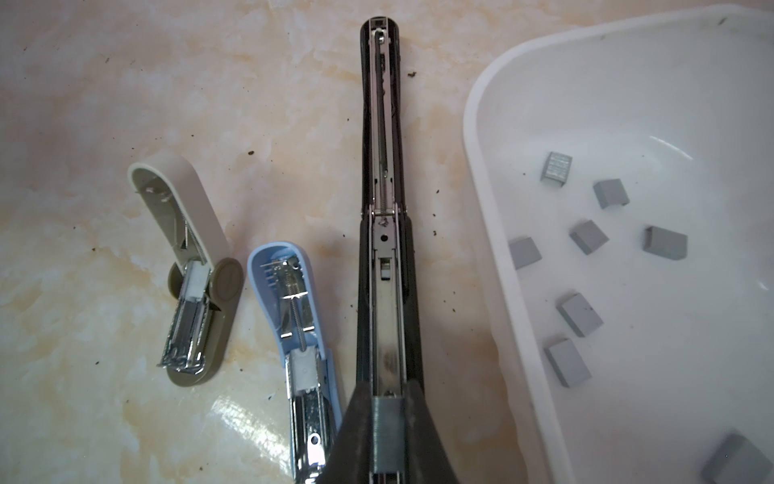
Q: Is the small grey staple block at (x=565, y=360) less than 1.1 inches in width? Answer in JSON.
A: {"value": true}
Q: For horizontal centring in the photo, must the white tray at (x=646, y=96) travel left or right? Answer in JSON.
A: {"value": "left"}
Q: Answer down or up: on screen, which way is the small grey staple block at (x=565, y=360) from the white tray at (x=646, y=96)? Answer in JSON.
A: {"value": "down"}
